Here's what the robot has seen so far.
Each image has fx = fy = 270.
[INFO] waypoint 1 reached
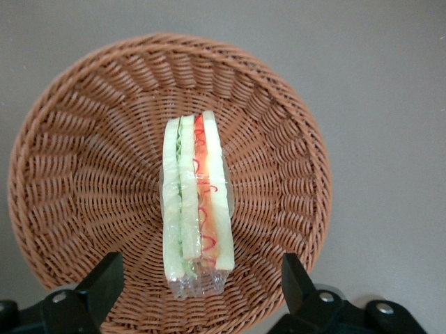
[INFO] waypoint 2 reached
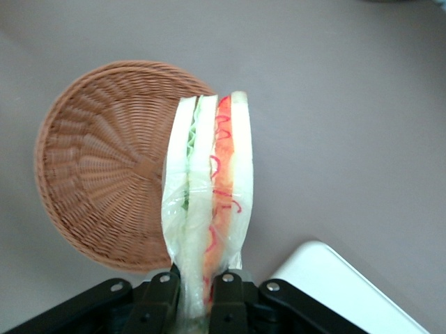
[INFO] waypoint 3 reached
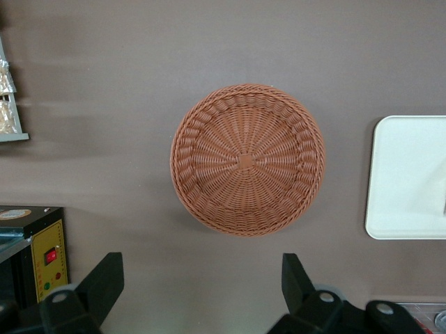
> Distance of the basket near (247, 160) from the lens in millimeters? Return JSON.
{"value_mm": 548}
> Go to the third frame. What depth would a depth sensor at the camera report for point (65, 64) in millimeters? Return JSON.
{"value_mm": 533}
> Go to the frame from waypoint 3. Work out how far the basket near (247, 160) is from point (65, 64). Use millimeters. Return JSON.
{"value_mm": 409}
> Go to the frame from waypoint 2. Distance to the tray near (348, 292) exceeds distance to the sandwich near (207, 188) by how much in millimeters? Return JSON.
{"value_mm": 283}
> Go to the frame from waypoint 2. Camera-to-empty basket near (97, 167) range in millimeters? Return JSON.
{"value_mm": 409}
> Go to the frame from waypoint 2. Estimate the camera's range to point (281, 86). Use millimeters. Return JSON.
{"value_mm": 403}
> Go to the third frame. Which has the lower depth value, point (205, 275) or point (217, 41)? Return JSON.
{"value": "point (217, 41)"}
